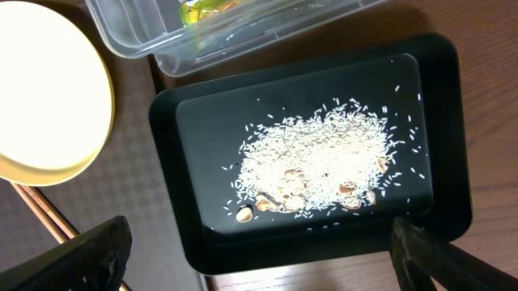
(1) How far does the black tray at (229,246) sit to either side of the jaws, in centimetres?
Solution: Should be 3.1cm to the left.
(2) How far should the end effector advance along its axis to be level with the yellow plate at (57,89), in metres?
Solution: 0.205m from the fingertips.
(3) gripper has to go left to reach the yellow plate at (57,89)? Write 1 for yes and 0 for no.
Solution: 1
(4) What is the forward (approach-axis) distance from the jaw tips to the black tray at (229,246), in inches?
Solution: Roughly 5.8in.
